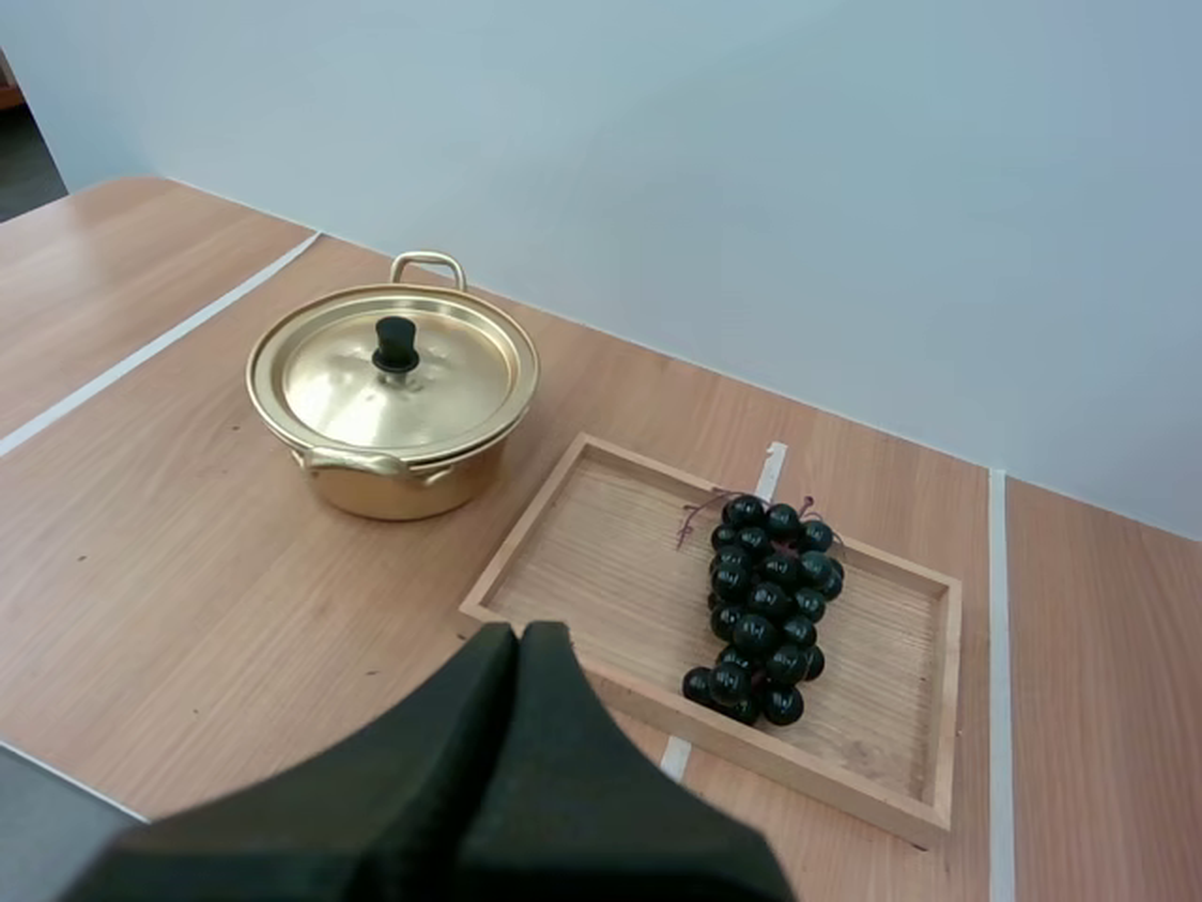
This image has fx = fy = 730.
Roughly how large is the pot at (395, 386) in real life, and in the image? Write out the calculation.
True span ≈ 16.6 cm
Opposite edges: (332, 294), (480, 491)
Apparent span = √((480 - 332)² + (491 - 294)²) = 246 px
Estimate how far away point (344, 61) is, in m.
0.545
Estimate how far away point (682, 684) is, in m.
0.372
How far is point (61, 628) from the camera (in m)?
0.369
